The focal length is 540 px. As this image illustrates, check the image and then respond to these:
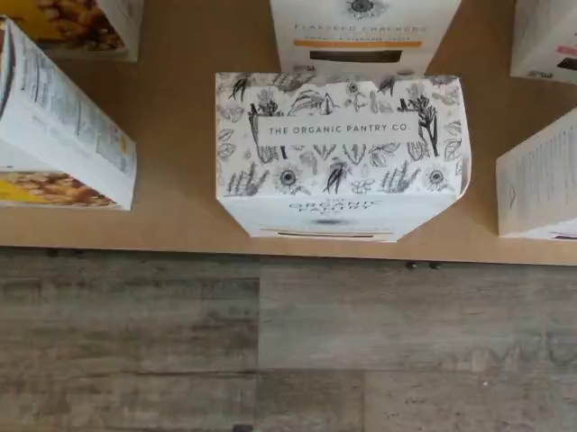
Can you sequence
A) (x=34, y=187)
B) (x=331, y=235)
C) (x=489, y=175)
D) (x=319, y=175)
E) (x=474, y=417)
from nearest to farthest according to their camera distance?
(x=319, y=175), (x=34, y=187), (x=331, y=235), (x=489, y=175), (x=474, y=417)

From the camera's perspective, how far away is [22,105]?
26.7 cm

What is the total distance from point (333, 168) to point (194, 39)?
263 millimetres

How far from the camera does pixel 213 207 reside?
446mm

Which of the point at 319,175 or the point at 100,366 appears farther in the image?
the point at 100,366

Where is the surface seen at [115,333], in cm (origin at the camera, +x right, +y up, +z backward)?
(-16.7, -10.0, -50.5)

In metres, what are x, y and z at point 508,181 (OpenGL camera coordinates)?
(0.163, 0.034, -0.418)

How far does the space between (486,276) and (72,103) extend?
37.9cm

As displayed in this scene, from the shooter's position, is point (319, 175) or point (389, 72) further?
point (389, 72)

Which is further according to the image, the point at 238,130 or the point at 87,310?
the point at 87,310

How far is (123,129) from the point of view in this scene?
454 mm

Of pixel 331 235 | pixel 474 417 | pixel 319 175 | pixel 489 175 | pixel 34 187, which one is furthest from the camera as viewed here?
pixel 474 417

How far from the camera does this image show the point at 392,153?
25.9 centimetres

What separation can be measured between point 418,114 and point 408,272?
10.78 inches

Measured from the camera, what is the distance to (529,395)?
19.32 inches

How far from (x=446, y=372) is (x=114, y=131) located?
0.350 metres

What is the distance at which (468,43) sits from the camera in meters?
0.465

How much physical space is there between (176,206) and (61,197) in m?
0.090

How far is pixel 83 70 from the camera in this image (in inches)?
18.08

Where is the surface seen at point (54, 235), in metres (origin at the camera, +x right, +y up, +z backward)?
(-0.197, -0.008, -0.446)

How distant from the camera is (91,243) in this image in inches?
17.51

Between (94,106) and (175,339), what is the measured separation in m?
0.233

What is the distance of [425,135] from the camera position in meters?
0.258
